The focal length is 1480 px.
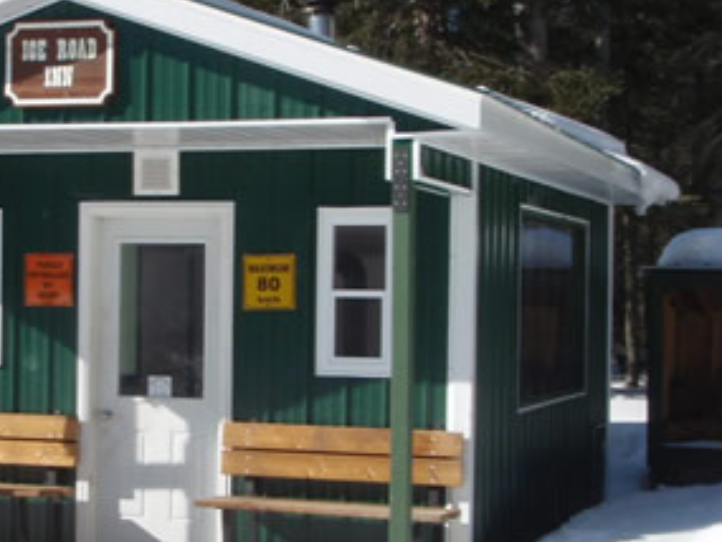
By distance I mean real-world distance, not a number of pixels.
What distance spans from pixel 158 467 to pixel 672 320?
260 inches

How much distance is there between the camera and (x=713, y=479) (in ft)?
40.8

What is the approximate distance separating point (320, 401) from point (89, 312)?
144 cm

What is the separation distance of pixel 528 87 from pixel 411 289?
1161 cm

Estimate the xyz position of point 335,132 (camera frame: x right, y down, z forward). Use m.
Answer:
(-0.13, -0.70, 7.54)

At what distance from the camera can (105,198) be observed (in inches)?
333

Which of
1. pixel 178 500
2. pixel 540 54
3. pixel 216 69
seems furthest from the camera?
pixel 540 54

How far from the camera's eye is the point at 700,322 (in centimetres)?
1397

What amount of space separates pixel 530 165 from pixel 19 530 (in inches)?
146

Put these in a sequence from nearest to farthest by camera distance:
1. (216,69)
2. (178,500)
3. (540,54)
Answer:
(216,69) → (178,500) → (540,54)

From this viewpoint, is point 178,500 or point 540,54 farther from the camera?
point 540,54

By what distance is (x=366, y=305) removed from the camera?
26.8 feet

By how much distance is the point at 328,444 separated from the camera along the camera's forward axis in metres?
8.05

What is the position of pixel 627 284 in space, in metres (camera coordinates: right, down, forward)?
(3.90, 0.21, 22.20)

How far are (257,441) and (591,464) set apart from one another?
424 cm

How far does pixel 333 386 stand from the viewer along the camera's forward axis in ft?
26.8

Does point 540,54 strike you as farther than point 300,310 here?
Yes

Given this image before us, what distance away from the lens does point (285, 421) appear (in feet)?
27.1

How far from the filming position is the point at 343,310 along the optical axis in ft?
26.9

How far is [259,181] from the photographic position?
830 centimetres

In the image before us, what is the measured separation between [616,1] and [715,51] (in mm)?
1729

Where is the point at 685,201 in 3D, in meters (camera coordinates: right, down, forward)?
(4.26, -0.92, 19.96)
